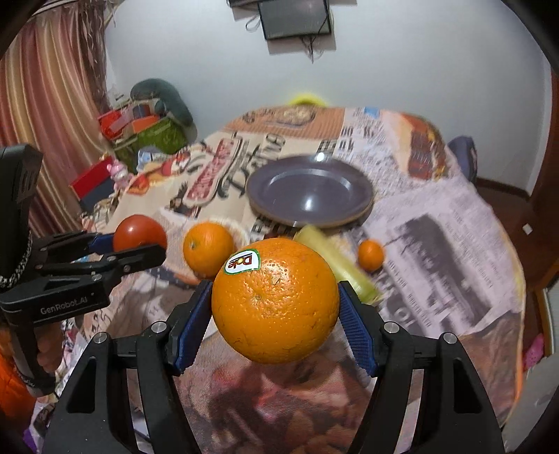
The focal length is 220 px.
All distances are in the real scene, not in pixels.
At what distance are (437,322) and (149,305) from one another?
31.1 cm

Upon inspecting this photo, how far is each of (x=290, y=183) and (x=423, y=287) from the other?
24.7 centimetres

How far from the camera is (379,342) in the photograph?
0.213 ft

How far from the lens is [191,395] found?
0.440ft

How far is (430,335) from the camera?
6.02 inches

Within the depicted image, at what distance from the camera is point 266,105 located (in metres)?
1.290

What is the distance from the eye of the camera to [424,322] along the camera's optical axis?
165mm

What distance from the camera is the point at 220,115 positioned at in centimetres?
141.1

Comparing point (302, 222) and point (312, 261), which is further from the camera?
point (302, 222)

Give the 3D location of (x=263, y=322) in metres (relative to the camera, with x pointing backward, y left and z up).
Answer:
(-0.084, 0.004, -0.037)

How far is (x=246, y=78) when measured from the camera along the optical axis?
116.6cm

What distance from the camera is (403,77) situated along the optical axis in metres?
0.868

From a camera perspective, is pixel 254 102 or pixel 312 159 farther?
pixel 254 102

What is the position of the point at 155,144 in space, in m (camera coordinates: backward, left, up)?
(-1.301, 0.846, 0.627)

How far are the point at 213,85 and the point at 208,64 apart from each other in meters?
0.175

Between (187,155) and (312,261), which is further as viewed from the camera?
(187,155)

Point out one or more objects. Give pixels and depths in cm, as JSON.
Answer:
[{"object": "large stickered orange", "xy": [275, 300], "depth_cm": 8.6}, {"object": "empty purple round plate", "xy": [309, 190], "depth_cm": 32.8}]

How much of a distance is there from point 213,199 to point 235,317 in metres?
0.287
